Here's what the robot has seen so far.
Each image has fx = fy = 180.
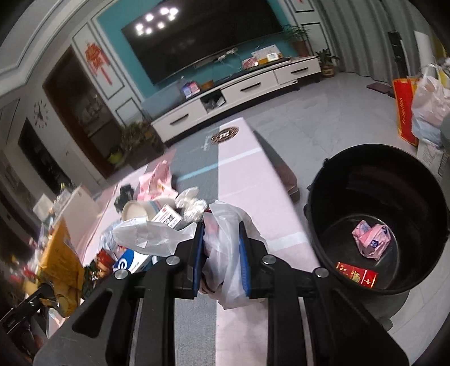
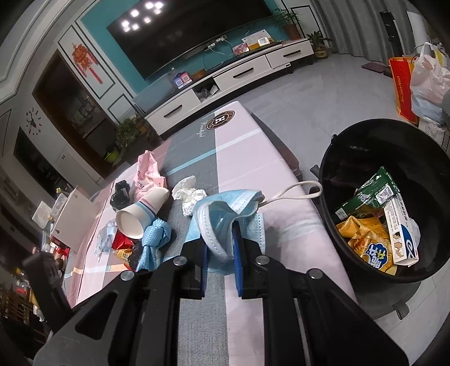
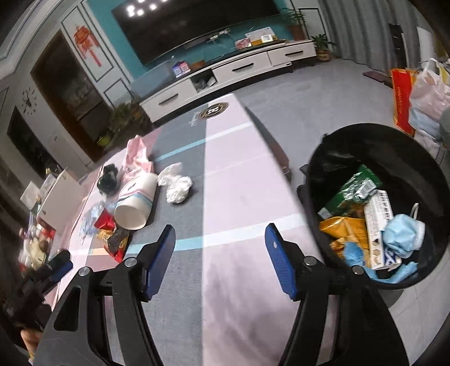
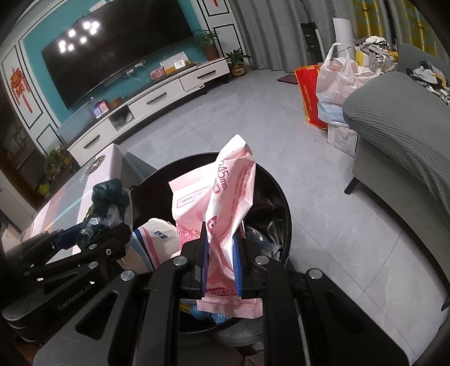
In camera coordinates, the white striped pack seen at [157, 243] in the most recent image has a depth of 0.19m.
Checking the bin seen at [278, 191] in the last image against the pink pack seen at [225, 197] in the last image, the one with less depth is the pink pack.
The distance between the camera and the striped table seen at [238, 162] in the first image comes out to 0.34m.
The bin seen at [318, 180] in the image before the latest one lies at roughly 0.20m from the camera.
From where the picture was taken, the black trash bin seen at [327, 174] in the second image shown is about 0.19m away.
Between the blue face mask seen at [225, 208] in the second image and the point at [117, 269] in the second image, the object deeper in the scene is the point at [117, 269] in the second image.
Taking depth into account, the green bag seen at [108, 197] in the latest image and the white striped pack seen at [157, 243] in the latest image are 0.09m apart.
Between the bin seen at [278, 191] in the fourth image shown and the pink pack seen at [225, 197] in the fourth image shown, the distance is 0.08m.
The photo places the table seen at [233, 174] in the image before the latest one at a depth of 0.24m.
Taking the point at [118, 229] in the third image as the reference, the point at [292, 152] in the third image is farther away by 0.60m.
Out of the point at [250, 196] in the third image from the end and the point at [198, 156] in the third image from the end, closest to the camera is the point at [250, 196] in the third image from the end.
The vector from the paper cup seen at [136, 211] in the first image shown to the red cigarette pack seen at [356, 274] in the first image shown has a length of 0.34m.
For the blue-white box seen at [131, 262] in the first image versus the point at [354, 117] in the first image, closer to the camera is the blue-white box seen at [131, 262] in the first image.
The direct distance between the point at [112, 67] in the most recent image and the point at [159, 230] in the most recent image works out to 2.05m.
